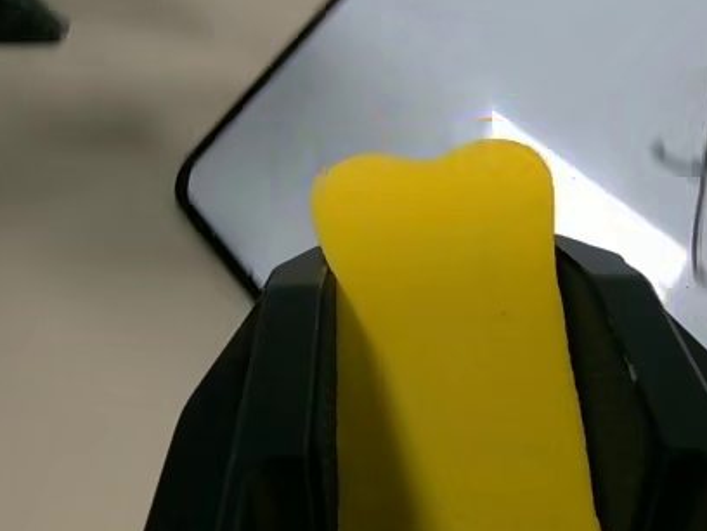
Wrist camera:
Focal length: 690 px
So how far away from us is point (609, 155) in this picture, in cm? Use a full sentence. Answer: Along the camera's viewing axis, point (609, 155) is 17.3 centimeters out.
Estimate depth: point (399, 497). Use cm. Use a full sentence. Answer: The estimated depth of point (399, 497) from the camera is 8.0 centimeters.
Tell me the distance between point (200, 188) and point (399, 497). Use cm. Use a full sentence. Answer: The actual distance between point (200, 188) and point (399, 497) is close to 16.3 centimeters.
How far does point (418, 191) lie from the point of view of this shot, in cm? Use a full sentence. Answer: Point (418, 191) is at a depth of 9.2 centimeters.
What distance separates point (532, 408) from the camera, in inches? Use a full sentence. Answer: The distance from the camera to point (532, 408) is 3.2 inches.
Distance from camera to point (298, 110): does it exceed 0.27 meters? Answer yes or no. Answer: No.
